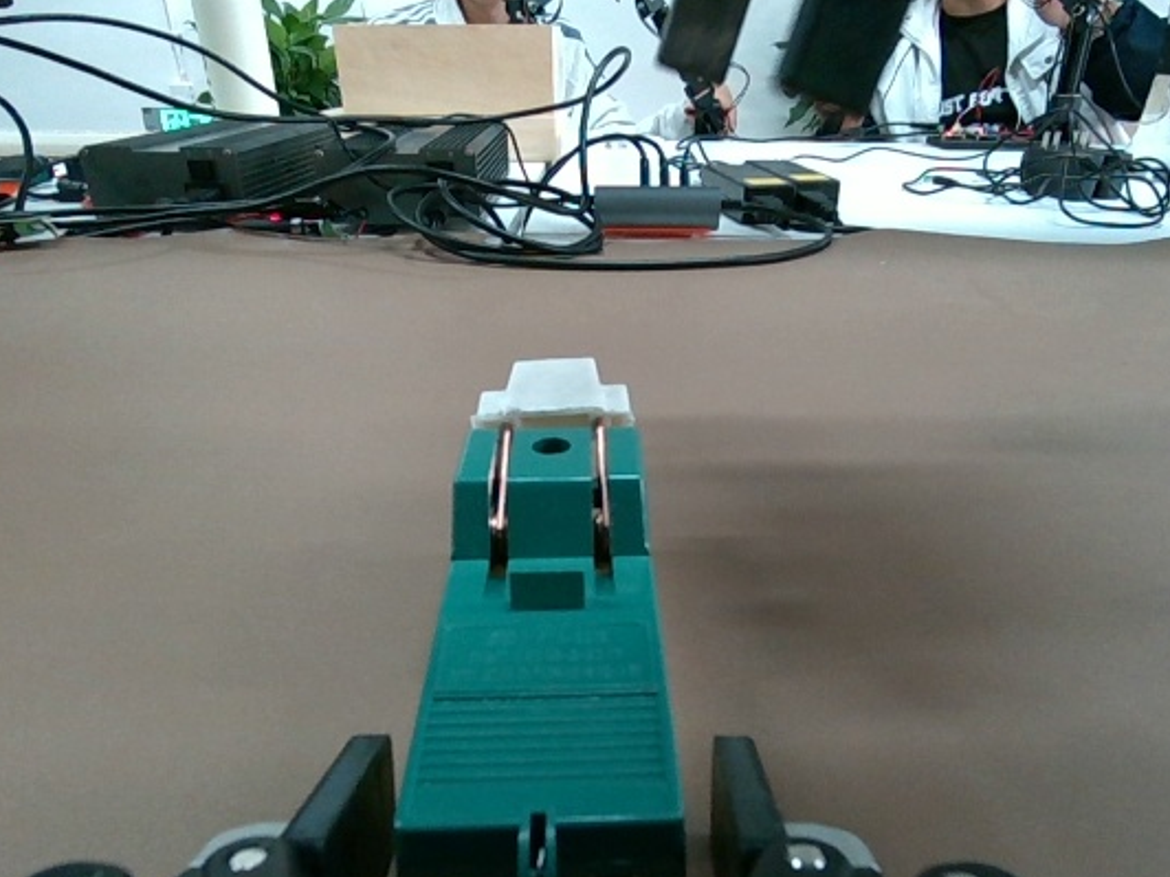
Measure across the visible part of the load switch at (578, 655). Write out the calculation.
Actual span: about 4.3 cm
Endpoints: (427, 665), (662, 650)
Apparent span = sqrt((662 - 427)^2 + (665 - 650)^2) = 235 px
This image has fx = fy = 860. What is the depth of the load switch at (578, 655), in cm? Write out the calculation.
Distance from the camera = focal length * actual span / apparent span = 860 * 4.3 / 235 = 15.7 cm
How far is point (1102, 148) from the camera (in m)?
0.854
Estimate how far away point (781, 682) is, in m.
0.194
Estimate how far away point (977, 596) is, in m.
0.224
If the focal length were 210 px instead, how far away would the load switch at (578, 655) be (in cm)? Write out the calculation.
Distance from the camera = focal length * actual span / apparent span = 210 * 4.3 / 235 = 3.8 cm
